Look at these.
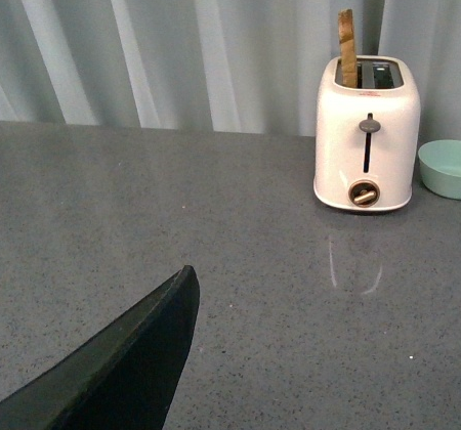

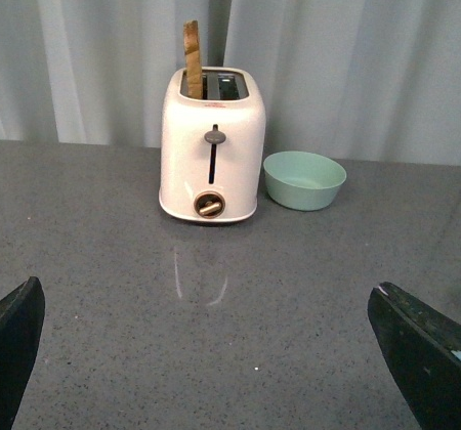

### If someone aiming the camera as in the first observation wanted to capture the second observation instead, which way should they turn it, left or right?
right

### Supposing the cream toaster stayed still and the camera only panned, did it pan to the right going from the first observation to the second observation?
yes

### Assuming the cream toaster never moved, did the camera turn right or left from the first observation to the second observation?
right

